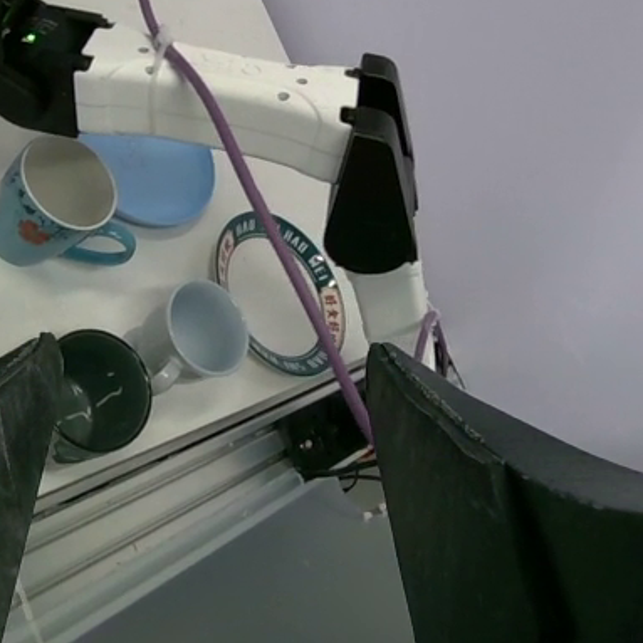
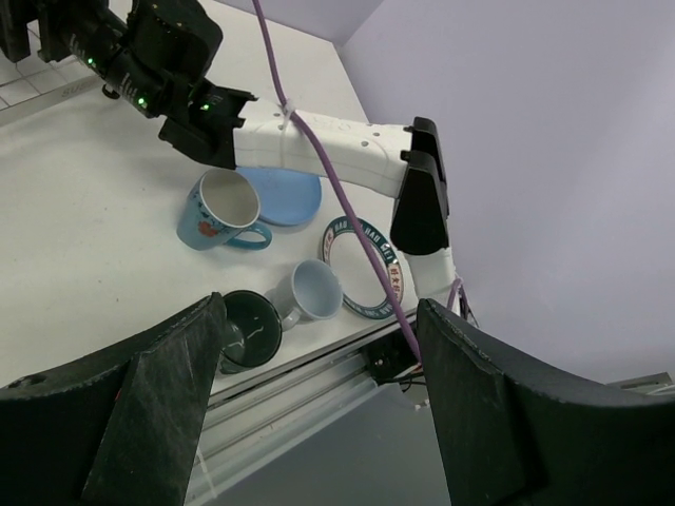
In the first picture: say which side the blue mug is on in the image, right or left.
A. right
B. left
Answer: B
